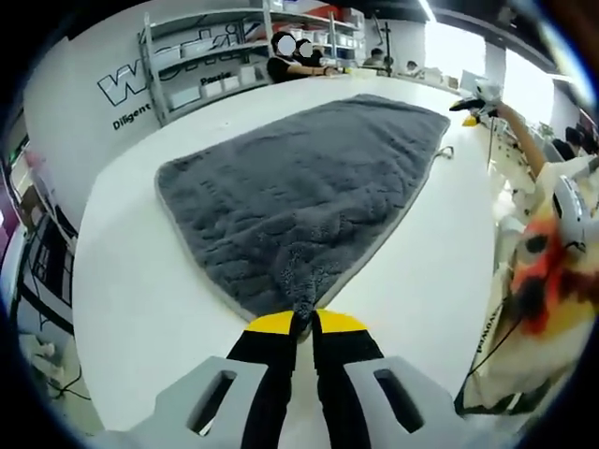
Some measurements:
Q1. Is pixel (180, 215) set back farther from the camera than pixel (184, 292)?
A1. yes

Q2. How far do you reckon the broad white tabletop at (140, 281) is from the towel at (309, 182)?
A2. Roughly 21.4 centimeters in a straight line.

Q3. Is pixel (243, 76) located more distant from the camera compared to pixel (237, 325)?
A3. yes

